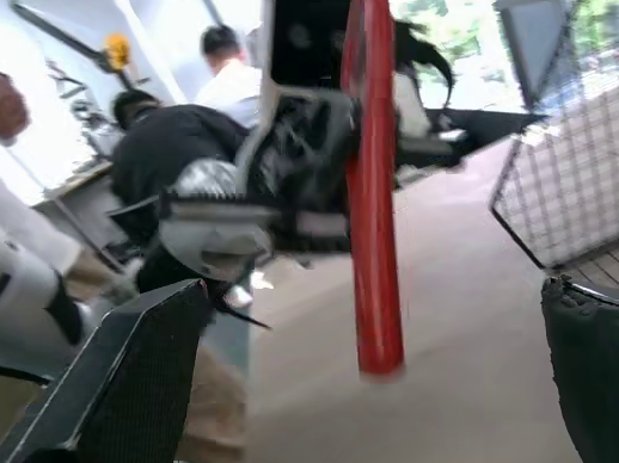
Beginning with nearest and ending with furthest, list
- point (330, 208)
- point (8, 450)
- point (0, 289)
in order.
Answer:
point (8, 450)
point (330, 208)
point (0, 289)

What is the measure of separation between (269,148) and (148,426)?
0.483 feet

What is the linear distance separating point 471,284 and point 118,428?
1.079 ft

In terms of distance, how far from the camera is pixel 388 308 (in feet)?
0.311

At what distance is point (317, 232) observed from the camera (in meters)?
0.186

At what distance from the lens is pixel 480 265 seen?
0.369 metres

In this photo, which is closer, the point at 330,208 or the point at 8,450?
the point at 8,450

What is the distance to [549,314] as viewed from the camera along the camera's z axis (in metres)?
0.093

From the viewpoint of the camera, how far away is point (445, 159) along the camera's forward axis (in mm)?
180

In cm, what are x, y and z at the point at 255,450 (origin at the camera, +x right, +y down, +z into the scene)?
(-3.7, 15.1, 31.9)

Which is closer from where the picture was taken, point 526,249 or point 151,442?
point 151,442

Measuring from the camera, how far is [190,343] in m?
0.092

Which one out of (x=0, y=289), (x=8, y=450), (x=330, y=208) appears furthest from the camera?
(x=0, y=289)

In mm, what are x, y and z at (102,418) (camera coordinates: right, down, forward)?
(-26, 24, 60)

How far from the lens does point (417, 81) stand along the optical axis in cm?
24.5

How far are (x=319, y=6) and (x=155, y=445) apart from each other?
0.596ft

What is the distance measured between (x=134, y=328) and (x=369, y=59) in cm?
8.8

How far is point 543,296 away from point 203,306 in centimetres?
7.2

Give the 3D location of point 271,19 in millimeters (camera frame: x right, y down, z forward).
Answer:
(-16, -89, 202)

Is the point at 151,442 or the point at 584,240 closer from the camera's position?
the point at 151,442

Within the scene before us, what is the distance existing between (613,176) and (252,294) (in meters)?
0.367

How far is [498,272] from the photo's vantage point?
1.155 ft

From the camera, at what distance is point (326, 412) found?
31.8 centimetres
